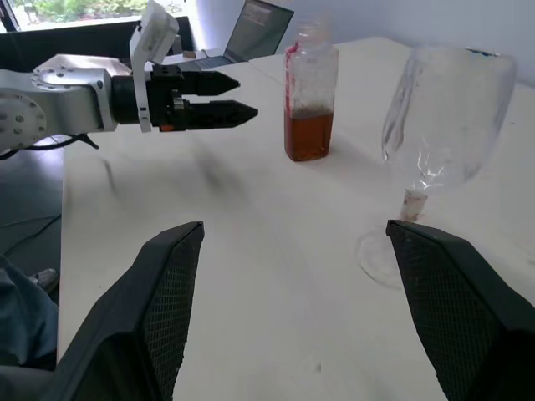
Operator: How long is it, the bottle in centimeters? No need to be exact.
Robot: 15
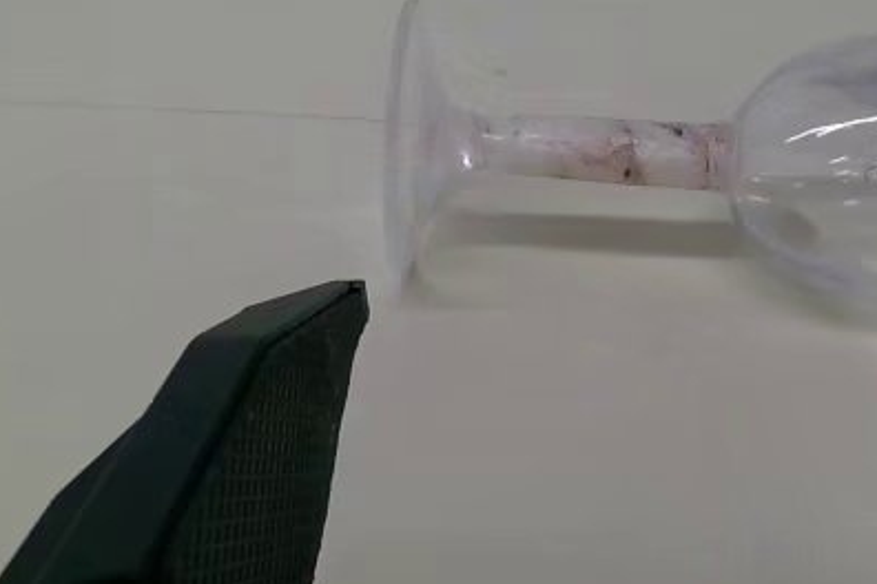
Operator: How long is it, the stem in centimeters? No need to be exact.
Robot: 6
